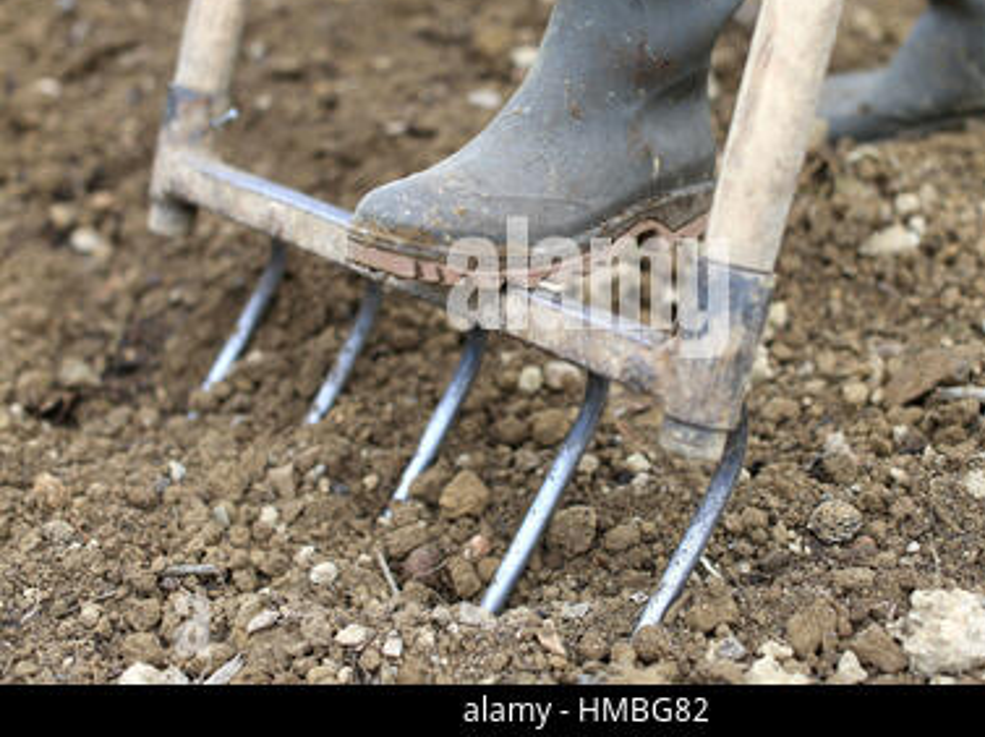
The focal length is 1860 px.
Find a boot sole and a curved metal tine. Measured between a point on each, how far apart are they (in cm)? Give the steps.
Boot sole: pixel (615, 228), depth ~ 137.3 cm
Curved metal tine: pixel (547, 497), depth ~ 132.9 cm
Offset in the image plane ~ 20.0 cm
Depth offset = 137.3 - 132.9 = 4.4 cm
Straight-line distance = sqrt(offset in the image plane**2 + depth offset**2) = sqrt(20.0**2 + 4.4**2) = 20.5 cm
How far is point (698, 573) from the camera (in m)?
1.311
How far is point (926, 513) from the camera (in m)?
1.321
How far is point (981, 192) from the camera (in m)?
1.641
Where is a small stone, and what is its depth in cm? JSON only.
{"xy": [949, 631], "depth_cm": 120.3}
